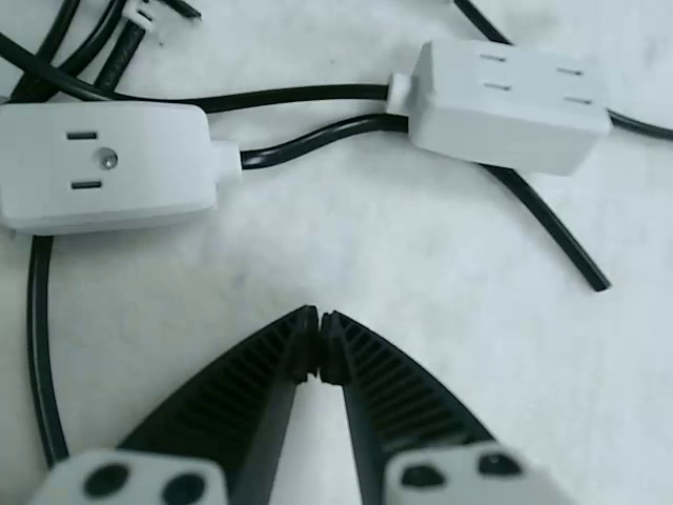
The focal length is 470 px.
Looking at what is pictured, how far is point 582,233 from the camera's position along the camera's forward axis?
0.485 feet

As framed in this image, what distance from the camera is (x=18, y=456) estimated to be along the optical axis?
12.5 centimetres

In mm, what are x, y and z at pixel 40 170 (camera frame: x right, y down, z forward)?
(-79, -21, 123)

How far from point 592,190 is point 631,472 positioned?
0.09 meters

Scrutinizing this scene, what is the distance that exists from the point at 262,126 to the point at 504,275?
8.6cm

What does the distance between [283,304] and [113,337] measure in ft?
0.16

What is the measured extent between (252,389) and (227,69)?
0.320ft

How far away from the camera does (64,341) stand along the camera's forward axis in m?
0.13

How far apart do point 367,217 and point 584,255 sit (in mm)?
67

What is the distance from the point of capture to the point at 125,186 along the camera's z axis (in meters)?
0.13

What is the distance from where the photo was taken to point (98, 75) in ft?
0.45

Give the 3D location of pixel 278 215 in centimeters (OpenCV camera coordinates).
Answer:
(-2.0, -1.1, 14.2)

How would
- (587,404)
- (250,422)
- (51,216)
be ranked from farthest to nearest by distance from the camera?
(587,404) > (51,216) > (250,422)

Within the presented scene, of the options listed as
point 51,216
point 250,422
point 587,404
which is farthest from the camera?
point 587,404

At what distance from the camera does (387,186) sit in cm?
14.6

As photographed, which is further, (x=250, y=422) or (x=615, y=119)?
(x=615, y=119)

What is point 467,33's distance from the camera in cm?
15.3

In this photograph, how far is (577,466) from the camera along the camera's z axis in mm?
141

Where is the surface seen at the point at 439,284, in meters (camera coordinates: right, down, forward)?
(0.029, 0.010, 0.146)

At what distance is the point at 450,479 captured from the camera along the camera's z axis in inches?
2.96

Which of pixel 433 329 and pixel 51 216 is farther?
pixel 433 329

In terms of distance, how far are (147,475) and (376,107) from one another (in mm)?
115
